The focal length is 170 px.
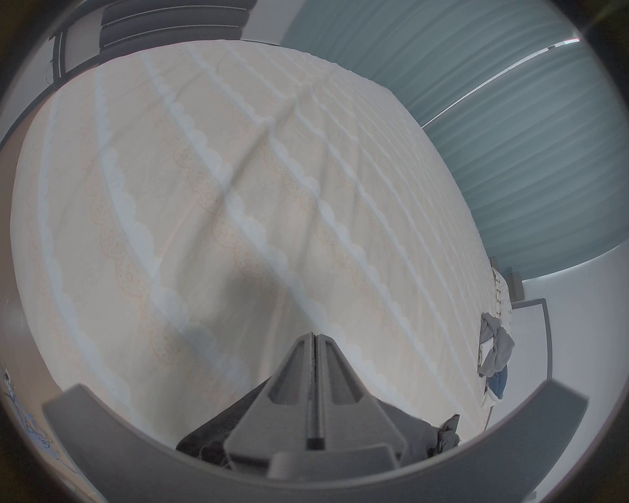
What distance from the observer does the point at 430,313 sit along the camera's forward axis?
0.231m

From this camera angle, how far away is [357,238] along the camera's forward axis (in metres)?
0.184

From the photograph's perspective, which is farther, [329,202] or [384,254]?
[384,254]

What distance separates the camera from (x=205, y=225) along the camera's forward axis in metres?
0.107

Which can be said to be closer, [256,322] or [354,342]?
[256,322]

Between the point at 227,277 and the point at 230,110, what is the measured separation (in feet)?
0.596

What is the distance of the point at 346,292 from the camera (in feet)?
0.515

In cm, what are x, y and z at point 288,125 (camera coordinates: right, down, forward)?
(-3.1, -15.5, 17.9)

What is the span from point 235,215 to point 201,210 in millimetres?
25

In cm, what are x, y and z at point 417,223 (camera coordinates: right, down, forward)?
(19.2, -5.2, 28.1)

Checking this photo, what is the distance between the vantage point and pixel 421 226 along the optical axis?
287 millimetres

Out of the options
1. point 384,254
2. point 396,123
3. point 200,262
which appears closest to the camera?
point 200,262

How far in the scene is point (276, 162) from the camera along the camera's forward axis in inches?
6.08

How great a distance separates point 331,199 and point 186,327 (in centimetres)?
17.1

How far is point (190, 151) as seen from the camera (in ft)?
0.366

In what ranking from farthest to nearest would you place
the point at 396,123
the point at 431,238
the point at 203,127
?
the point at 396,123 > the point at 431,238 > the point at 203,127

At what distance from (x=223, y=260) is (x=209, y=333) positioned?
5.0 cm

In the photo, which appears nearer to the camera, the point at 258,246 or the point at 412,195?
the point at 258,246

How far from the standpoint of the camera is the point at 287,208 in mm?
148

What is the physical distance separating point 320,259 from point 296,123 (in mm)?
179

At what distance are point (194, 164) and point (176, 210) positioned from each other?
1.70 inches

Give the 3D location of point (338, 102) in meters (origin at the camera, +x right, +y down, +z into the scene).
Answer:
(0.050, -0.302, 0.275)

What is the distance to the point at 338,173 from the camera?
0.198 m
